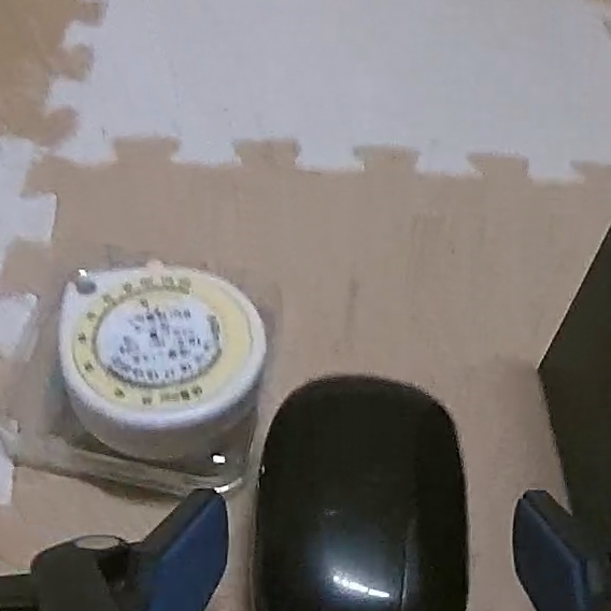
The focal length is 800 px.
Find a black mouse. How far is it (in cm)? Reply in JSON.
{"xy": [360, 531], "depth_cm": 17.5}
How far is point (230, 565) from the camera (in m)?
0.194
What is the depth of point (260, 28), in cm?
35.7
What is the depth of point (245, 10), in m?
0.367
